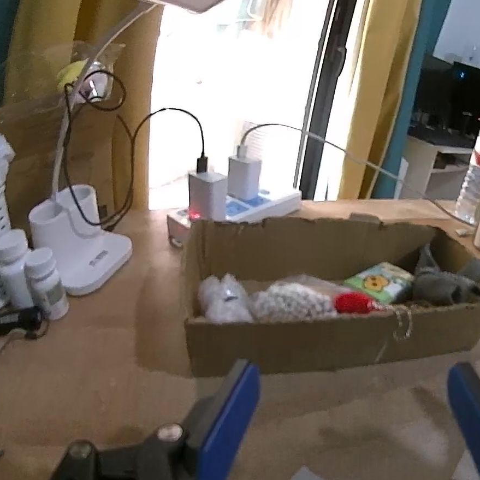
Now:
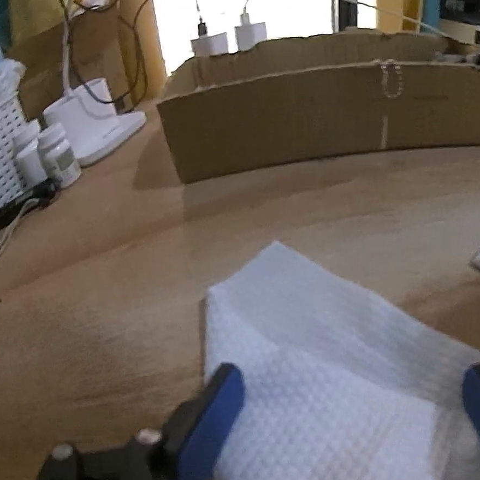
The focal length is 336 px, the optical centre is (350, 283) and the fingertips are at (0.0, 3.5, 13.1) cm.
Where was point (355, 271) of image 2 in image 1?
out of view
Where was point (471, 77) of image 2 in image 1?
[464, 314]
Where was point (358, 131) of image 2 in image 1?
[360, 353]
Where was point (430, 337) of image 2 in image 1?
out of view
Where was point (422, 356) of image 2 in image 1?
out of view
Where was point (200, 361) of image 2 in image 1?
out of view
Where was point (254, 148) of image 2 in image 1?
[269, 363]
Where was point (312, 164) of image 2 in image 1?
[317, 375]
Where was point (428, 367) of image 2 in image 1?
out of view
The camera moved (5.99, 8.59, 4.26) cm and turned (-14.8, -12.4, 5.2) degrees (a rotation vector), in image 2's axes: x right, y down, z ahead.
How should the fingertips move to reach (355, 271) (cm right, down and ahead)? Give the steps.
Same point in image 1: out of view, so can't triangulate
Estimated depth ≈ 15.7 cm
Right of the camera = (x − centre x) × depth / focal length = (355 − 350) × 15.7 / 336 = 0.2 cm
Down from the camera = (y − centre y) × depth / focal length = (271 − 283) × 15.7 / 336 = -0.6 cm
Offset = (right, down, depth) − fingertips = (0.2, -0.6, 15.7) − (0.0, 3.5, 13.1) = (0.2, -4.1, 2.6) cm
Would closing now pinch that exact spot? no
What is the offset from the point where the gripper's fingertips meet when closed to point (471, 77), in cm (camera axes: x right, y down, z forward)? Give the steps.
Same point in image 1: (464, 314)
Lens distortion: too large to triangulate
Estimated depth ≈ 18.0 cm
Right of the camera ≈ 8.0 cm
Down from the camera ≈ -13.6 cm
Offset = (right, down, depth) − fingertips = (8.0, -13.6, 18.0) − (0.0, 3.5, 13.1) = (8.0, -17.1, 4.9) cm
Would closing now pinch that exact spot? no
